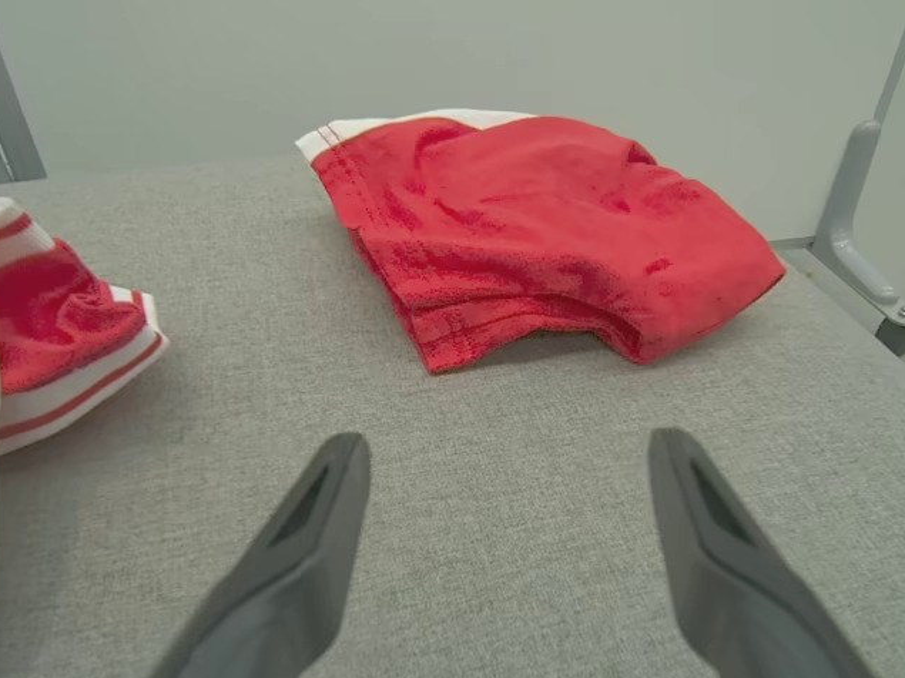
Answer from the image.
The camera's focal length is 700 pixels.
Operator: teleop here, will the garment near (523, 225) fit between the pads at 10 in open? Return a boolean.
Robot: True
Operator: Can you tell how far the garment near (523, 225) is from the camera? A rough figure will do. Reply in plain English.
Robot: Looking through the camera, the garment near (523, 225) is about 27 cm away.
